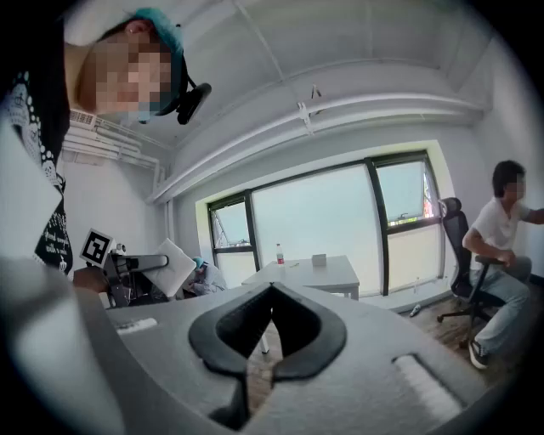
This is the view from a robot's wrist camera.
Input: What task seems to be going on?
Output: Someone wearing headgear seems to be setting up or handling the gripper in a small room, though the exact task isn't clear.
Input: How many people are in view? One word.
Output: Two
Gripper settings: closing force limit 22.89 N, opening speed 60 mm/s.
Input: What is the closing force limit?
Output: 22.89 N
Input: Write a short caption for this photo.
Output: A fisheye view from a gripper shows a bright room with a person leaning in close and another sitting on an office chair.
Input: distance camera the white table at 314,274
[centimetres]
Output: Approximately 83.4cm
